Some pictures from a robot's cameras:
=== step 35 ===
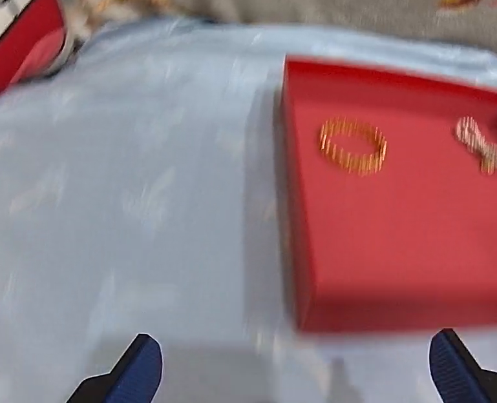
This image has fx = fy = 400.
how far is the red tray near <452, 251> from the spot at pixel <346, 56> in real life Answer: Approximately 26.8 cm.
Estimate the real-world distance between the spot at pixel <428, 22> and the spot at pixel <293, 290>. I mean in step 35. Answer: Around 39.6 cm.
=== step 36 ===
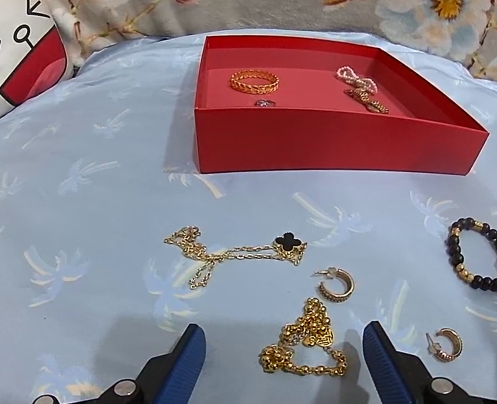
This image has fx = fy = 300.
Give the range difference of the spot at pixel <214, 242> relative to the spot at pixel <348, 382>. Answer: The spot at pixel <214, 242> is farther by 5.8 cm.
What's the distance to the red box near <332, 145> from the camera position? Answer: Looks like 20.2 cm.
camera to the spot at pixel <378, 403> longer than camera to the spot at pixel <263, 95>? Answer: Nope
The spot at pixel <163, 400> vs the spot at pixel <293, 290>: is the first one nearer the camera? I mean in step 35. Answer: Yep
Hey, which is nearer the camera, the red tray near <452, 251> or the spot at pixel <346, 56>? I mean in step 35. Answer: The red tray near <452, 251> sits closer.
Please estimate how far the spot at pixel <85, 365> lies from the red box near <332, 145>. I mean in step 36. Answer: About 19.6 cm.
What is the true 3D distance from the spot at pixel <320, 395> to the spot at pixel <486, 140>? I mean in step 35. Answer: Looks like 31.6 cm.
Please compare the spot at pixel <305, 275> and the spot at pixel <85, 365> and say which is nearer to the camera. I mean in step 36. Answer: The spot at pixel <85, 365> is closer to the camera.
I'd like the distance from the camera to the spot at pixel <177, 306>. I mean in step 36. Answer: The camera is 13.2 cm from the spot at pixel <177, 306>.
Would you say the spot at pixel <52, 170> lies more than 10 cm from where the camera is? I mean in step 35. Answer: Yep
